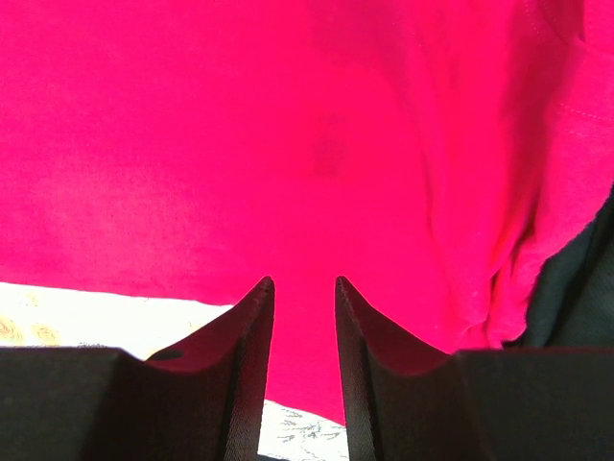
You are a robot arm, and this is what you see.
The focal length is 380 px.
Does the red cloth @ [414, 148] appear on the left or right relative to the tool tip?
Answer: Right.
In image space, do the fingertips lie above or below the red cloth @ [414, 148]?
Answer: Below.
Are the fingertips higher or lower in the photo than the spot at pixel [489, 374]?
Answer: Higher.
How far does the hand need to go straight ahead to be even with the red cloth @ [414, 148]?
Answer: 7.0 cm.
